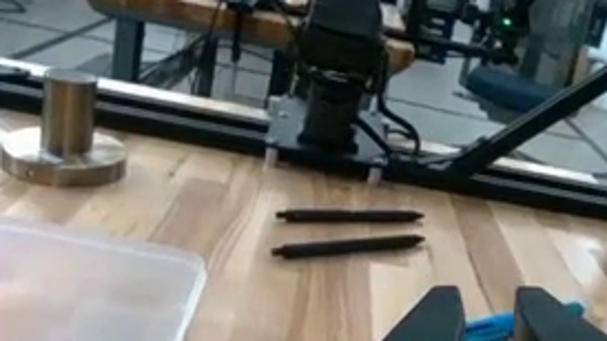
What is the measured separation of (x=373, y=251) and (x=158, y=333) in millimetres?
213

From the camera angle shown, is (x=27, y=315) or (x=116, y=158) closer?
(x=27, y=315)

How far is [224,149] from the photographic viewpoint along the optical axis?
0.769 m

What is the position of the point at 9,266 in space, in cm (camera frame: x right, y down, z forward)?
(-16.5, 5.6, 44.4)

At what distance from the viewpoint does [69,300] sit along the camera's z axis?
0.446 m

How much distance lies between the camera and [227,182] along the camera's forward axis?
682 mm

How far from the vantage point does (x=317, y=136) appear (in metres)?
0.761

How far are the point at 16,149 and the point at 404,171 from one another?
1.180ft

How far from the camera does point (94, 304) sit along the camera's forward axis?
17.50 inches

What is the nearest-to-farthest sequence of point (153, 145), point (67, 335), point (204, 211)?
1. point (67, 335)
2. point (204, 211)
3. point (153, 145)

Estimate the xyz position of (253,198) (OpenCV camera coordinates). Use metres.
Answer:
(-0.041, 0.025, 0.657)

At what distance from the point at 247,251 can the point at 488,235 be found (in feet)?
0.782

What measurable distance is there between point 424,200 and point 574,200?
7.00 inches

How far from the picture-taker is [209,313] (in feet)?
1.529

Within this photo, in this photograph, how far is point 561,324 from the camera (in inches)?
3.36

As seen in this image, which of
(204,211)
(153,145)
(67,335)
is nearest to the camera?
(67,335)

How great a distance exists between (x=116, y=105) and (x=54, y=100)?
171 mm

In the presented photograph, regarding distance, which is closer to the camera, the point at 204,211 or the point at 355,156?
the point at 204,211

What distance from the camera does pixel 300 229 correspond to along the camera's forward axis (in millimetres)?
609

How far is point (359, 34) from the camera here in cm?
70.9

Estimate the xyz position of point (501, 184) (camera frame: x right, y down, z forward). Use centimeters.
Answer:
(21.5, 1.5, 75.6)

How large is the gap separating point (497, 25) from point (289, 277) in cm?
154.2
